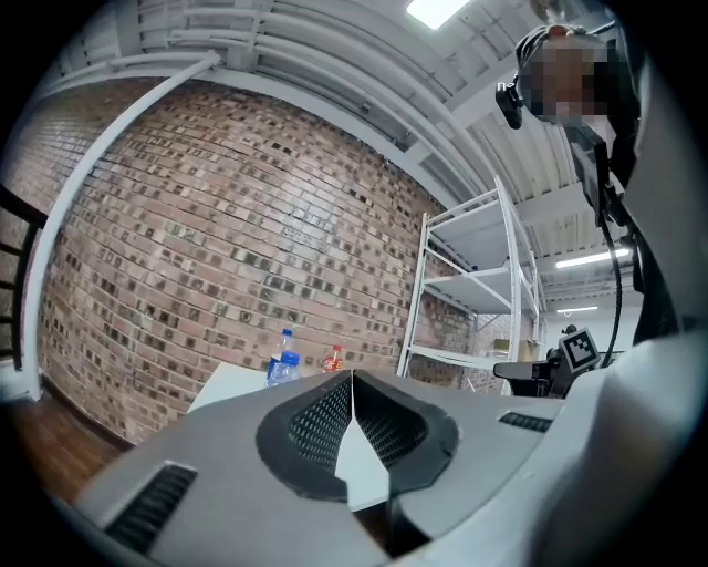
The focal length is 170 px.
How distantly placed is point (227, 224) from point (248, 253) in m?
0.173

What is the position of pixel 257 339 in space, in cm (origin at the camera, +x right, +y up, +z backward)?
(-41.6, -25.0, -64.1)

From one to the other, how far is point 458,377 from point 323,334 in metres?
1.379

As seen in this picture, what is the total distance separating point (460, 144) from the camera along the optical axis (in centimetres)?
120.7

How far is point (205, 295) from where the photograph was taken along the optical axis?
0.563 m

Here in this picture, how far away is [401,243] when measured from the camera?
1.107 m

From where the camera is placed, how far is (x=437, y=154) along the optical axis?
1.177 metres

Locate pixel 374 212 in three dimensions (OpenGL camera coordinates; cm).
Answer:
(13.1, 44.9, -103.4)

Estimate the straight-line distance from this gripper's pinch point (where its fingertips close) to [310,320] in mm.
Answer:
699

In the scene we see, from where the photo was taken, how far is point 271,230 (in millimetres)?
729

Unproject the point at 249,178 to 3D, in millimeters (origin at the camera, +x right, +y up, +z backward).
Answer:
(-532, 522, -694)

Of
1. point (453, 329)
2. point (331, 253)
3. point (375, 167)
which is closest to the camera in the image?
point (331, 253)

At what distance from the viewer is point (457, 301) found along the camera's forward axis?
1275 mm

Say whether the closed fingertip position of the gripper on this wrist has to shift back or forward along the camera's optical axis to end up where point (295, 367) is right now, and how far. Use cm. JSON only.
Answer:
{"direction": "forward", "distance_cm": 22.3}

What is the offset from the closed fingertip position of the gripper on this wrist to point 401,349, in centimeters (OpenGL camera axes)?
(28.7, -37.6, -88.4)

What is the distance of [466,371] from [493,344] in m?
0.560

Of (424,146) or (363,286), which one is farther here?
(424,146)

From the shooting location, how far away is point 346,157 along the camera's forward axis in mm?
996

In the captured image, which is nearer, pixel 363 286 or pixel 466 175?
pixel 363 286

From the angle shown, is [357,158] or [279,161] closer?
[279,161]

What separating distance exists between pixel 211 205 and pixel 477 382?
8.891 ft

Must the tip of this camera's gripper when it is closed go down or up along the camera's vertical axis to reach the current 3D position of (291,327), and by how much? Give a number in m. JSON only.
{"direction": "down", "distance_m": 0.154}

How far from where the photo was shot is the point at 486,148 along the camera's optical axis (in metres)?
1.204

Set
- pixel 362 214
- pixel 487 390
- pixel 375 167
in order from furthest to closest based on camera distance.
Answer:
pixel 487 390 → pixel 375 167 → pixel 362 214

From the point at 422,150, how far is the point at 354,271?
4.374 ft

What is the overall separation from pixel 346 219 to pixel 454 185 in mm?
1866

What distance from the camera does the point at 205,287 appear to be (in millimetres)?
566
